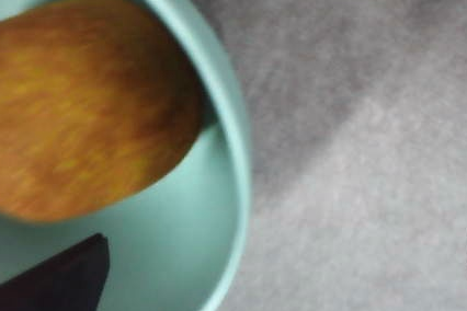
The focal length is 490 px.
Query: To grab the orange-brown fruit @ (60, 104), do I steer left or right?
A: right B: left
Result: B
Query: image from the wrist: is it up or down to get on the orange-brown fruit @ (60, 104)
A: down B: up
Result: B
